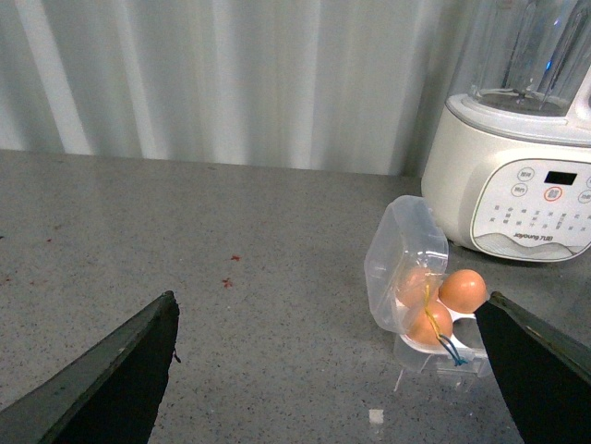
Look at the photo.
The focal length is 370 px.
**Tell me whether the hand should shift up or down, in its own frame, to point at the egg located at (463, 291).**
down

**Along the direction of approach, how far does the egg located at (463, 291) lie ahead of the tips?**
about 19.7 cm

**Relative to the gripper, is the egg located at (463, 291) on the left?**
nope

